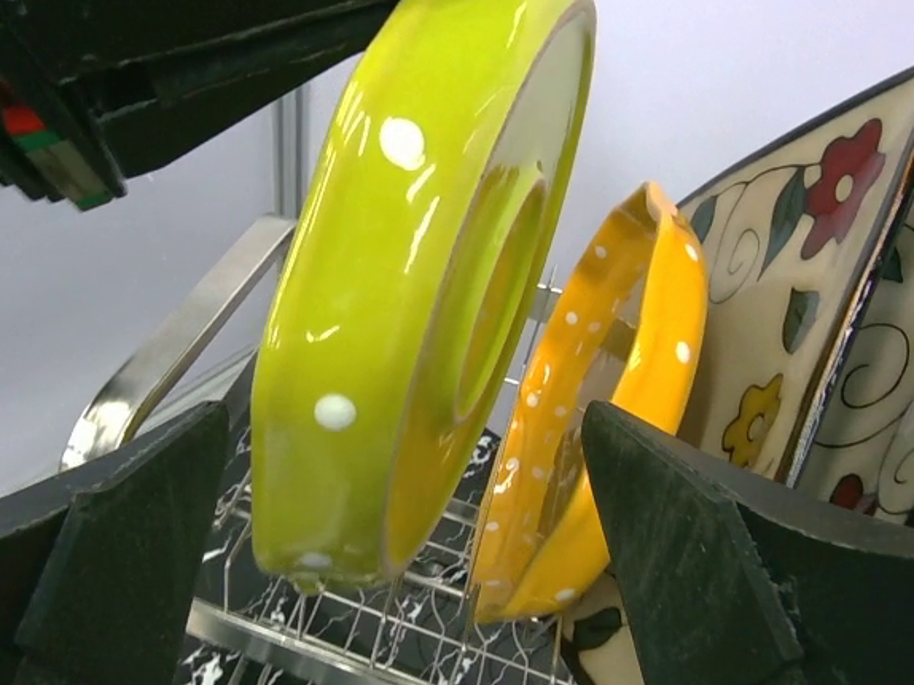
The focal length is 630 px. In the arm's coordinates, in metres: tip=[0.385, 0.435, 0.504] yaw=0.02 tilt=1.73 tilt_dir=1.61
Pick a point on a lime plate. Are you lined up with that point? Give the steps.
Lime plate: pixel (389, 298)
Going straight down, the gripper lands at: (403, 417)
Error right in the image: about -0.007 m
Error up in the image: about -0.016 m (measured in the arm's xy plane; from this camera angle, the point appears above the landing spot)
Image right, in the arm's axes = (cos(yaw), sin(yaw)) = (cos(0.02), sin(0.02)) = (1.000, 0.020)
Image up, in the arm's axes = (-sin(yaw), cos(yaw)) = (-0.020, 1.000)
Move = error right * image right + error up * image up = -0.007 * (1.000, 0.020) + (-0.016) * (-0.020, 1.000) = (-0.007, -0.016) m
New position = tip + move = (0.385, 0.435) + (-0.007, -0.016) = (0.378, 0.419) m
Distance to move = sqrt((-0.007)^2 + (-0.016)^2) = 0.017 m
Lined up (within 0.02 m)? 0.017 < 0.02, so yes
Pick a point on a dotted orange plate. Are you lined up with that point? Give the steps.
Dotted orange plate: pixel (666, 344)
Going straight down, the gripper lands at: (403, 417)
Error right in the image: about 0.080 m
Error up in the image: about 0.039 m
Image right, in the arm's axes = (cos(yaw), sin(yaw)) = (cos(0.02), sin(0.02)) = (1.000, 0.020)
Image up, in the arm's axes = (-sin(yaw), cos(yaw)) = (-0.020, 1.000)
Move = error right * image right + error up * image up = 0.080 * (1.000, 0.020) + 0.039 * (-0.020, 1.000) = (0.079, 0.041) m
New position = tip + move = (0.385, 0.435) + (0.079, 0.041) = (0.464, 0.476) m
Distance to move = sqrt(0.079^2 + 0.041^2) = 0.089 m
Lined up (within 0.02 m)? 0.089 >= 0.02, so no
